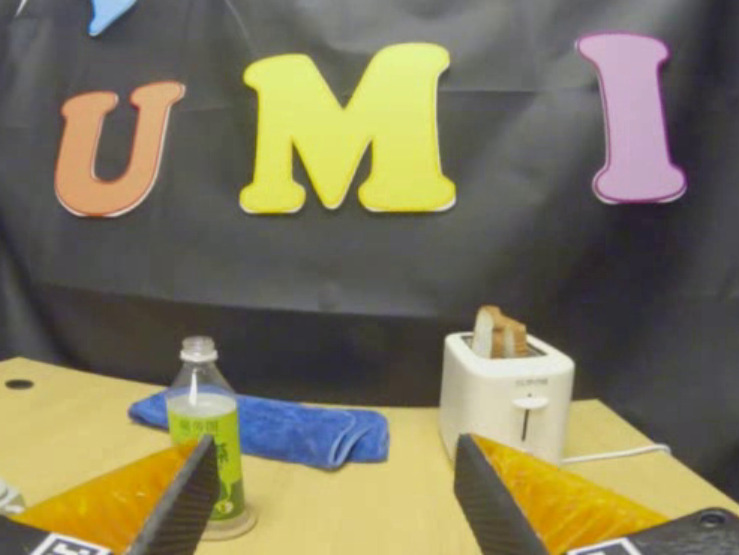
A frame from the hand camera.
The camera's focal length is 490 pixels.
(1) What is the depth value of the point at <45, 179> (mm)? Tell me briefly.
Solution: The depth of the point at <45, 179> is 897 mm.
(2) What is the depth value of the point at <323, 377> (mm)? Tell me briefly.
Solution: The depth of the point at <323, 377> is 772 mm.
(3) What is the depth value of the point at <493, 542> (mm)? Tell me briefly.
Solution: The depth of the point at <493, 542> is 105 mm.
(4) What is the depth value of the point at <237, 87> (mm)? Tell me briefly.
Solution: The depth of the point at <237, 87> is 788 mm.
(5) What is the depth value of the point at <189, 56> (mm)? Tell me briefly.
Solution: The depth of the point at <189, 56> is 816 mm.
